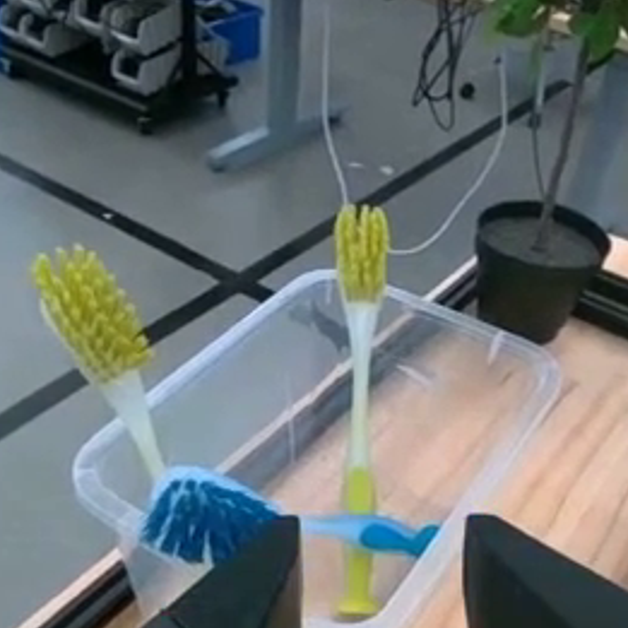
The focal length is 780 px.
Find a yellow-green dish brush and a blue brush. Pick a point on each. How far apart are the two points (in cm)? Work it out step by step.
Yellow-green dish brush: pixel (83, 301), depth ≈ 35.8 cm
Blue brush: pixel (205, 518), depth ≈ 34.0 cm
Gap across the image ≈ 11.4 cm
Depth gap = 35.8 − 34.0 = 1.8 cm
Total distance = √(gap across the image² + depth gap²) = √(11.4² + 1.8²) = 11.5 cm
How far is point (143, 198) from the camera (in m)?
2.67
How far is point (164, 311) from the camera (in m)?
2.21
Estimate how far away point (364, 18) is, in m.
4.09
